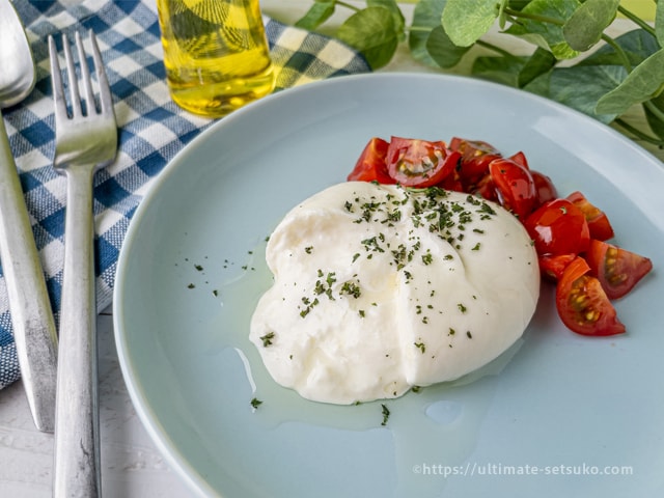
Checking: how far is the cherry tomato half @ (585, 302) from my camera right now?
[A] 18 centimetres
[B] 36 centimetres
[B]
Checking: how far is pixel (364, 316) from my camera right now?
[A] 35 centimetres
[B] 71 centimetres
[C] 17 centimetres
[A]
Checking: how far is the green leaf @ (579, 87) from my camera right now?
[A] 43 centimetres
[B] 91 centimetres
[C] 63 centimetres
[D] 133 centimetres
[A]
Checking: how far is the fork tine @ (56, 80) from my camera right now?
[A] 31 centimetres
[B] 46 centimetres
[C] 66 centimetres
[B]
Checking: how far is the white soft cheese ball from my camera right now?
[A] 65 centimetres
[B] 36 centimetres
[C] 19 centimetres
[B]
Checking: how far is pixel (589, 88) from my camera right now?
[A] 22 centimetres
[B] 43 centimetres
[B]
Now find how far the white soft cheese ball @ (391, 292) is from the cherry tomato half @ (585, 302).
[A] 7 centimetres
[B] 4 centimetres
[A]
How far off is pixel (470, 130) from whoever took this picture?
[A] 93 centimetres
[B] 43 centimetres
[B]
